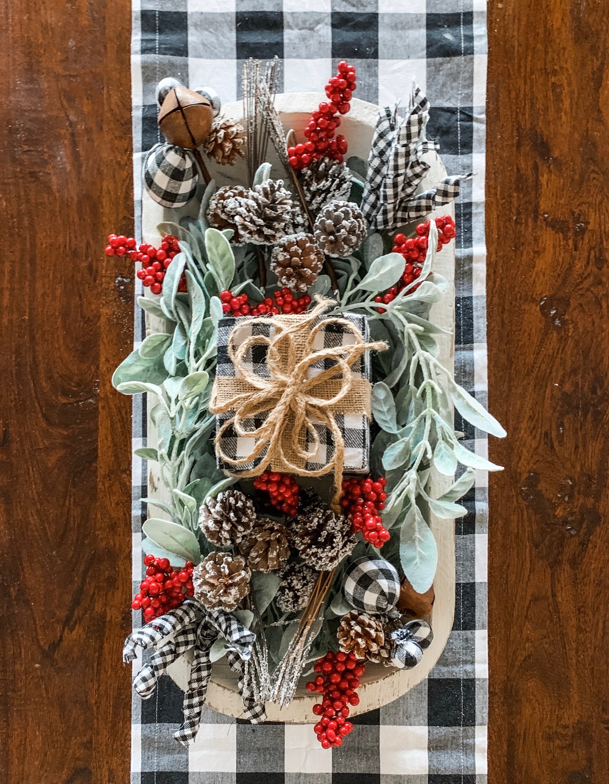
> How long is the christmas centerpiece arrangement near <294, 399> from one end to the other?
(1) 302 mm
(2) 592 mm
2
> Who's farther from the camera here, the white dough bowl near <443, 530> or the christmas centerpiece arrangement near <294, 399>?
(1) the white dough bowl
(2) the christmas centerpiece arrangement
1
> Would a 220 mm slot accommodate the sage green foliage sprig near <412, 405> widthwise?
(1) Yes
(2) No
1
